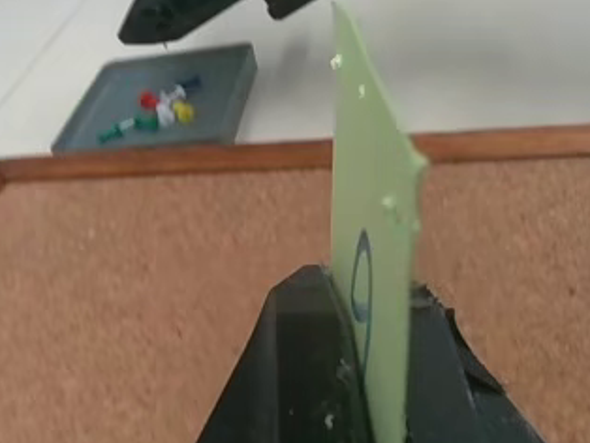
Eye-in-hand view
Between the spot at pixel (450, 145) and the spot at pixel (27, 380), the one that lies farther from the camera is the spot at pixel (450, 145).
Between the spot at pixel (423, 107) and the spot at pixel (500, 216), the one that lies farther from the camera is the spot at pixel (423, 107).
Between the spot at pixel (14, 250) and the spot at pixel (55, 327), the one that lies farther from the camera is the spot at pixel (14, 250).
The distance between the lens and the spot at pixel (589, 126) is twenty-seven centimetres.
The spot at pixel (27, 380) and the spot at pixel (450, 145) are seventeen centimetres apart.
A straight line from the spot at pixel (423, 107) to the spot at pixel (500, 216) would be nine centimetres long.
